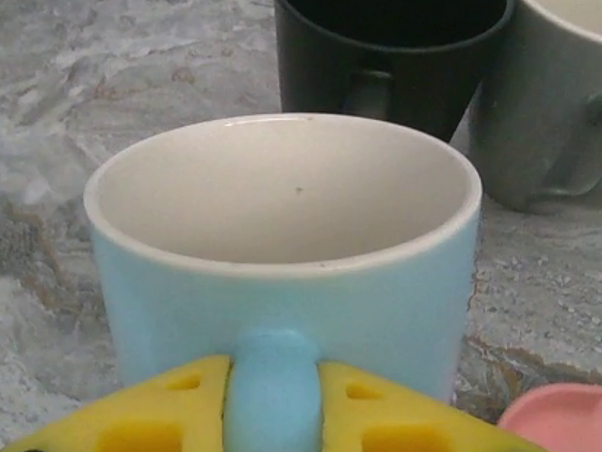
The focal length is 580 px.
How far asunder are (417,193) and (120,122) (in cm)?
20.4

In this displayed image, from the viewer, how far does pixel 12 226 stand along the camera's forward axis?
25.1cm

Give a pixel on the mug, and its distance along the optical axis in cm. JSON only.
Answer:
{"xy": [281, 252], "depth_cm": 16.4}

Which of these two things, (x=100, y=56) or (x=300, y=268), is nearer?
(x=300, y=268)

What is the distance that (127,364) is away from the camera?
116 mm

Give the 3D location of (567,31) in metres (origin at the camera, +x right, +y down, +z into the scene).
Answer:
(0.089, -0.065, 0.192)

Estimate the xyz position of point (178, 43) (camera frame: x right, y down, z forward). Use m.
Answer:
(-0.076, -0.113, 0.345)

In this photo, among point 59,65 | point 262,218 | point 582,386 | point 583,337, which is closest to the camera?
point 262,218

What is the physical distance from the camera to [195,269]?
0.093 metres

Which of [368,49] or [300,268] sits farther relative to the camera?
[368,49]

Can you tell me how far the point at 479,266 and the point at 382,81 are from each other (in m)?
0.107

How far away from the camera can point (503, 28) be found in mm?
194

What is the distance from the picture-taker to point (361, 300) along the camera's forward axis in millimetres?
97

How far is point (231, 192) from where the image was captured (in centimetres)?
15.6

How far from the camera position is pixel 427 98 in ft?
0.651

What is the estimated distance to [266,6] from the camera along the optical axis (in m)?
0.375

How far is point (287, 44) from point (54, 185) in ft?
0.452

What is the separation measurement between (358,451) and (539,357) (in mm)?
186
